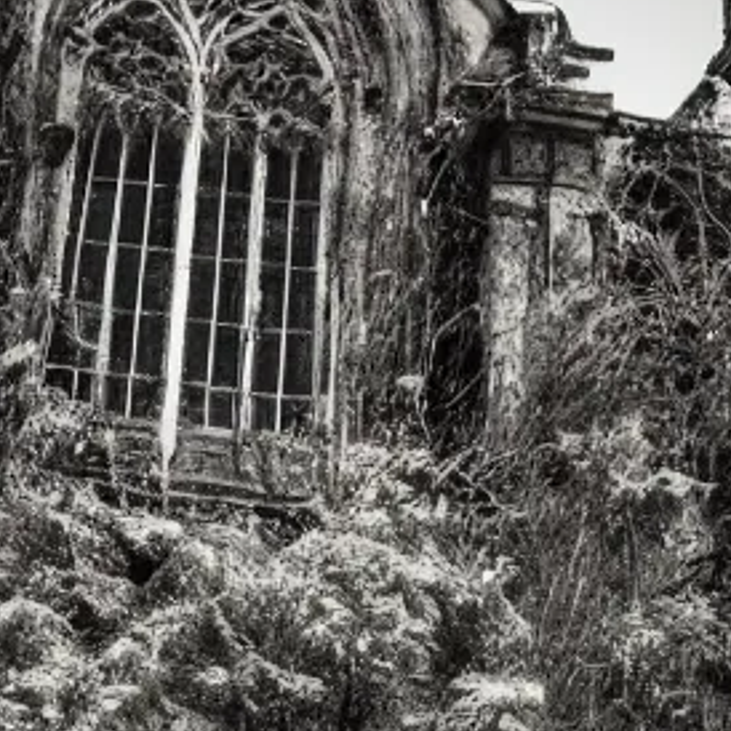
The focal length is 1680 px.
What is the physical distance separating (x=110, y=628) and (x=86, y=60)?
9107mm

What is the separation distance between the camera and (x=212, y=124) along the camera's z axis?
16.4m

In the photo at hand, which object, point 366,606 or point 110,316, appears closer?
point 366,606

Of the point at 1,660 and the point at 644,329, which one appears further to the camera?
the point at 644,329

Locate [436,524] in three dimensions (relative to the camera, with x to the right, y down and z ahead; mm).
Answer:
(365, 815, 8596)

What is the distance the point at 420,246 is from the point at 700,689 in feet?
22.4

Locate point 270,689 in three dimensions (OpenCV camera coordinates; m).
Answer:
(-0.40, 1.39, 7.23)

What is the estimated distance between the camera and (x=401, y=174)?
16111 mm

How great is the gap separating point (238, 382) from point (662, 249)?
406cm

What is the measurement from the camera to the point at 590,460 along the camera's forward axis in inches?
457

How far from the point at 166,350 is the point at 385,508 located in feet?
23.3

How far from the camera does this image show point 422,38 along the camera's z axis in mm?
17144

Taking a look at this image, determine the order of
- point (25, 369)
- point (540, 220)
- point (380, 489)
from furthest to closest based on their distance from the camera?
point (540, 220)
point (25, 369)
point (380, 489)

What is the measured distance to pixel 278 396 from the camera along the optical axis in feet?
49.5

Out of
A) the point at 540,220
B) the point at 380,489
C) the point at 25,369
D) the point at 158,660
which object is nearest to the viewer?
the point at 158,660

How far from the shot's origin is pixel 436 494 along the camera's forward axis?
41.3ft

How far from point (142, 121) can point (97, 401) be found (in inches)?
125

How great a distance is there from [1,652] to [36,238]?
7.96 metres

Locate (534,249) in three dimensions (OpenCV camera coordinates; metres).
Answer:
(1.55, -1.06, 15.26)

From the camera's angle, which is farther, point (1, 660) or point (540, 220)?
point (540, 220)

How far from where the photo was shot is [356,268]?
15581 mm

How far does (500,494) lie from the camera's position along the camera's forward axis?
12.9 metres

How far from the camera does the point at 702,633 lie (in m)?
9.81
